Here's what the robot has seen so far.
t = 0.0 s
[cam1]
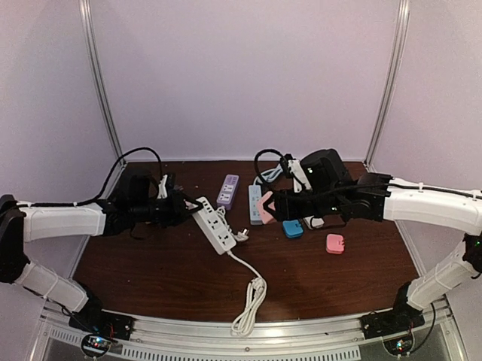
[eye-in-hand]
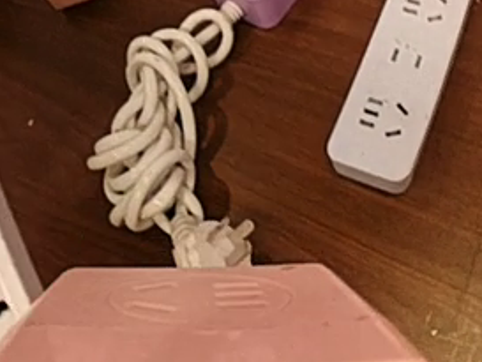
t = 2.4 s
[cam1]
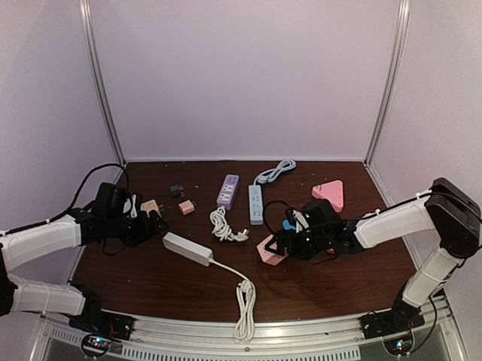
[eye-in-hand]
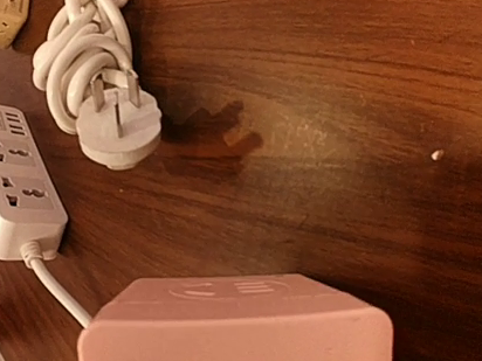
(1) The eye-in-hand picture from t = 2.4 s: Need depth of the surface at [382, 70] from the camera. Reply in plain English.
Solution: The depth of the surface at [382, 70] is 4.5 inches.
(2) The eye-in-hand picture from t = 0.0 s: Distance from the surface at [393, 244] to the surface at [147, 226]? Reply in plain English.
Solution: From the surface at [147, 226] to the surface at [393, 244] it is 5.1 inches.
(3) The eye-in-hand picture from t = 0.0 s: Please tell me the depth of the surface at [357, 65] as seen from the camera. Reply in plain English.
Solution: Looking through the camera, the surface at [357, 65] is about 13.2 inches away.
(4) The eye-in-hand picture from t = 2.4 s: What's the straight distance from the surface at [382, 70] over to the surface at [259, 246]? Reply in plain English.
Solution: The Euclidean distance from the surface at [382, 70] to the surface at [259, 246] measures 2.9 inches.
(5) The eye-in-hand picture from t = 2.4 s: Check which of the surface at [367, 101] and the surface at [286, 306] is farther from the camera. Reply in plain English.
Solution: Between the surface at [367, 101] and the surface at [286, 306], the object deeper in the scene is the surface at [367, 101].
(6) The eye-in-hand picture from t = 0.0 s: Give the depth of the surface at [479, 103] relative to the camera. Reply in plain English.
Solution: The surface at [479, 103] has a depth from the camera of 12.1 inches.
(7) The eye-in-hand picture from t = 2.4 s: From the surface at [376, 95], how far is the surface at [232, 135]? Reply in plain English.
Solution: distance from the surface at [376, 95] to the surface at [232, 135] is roughly 2.3 inches
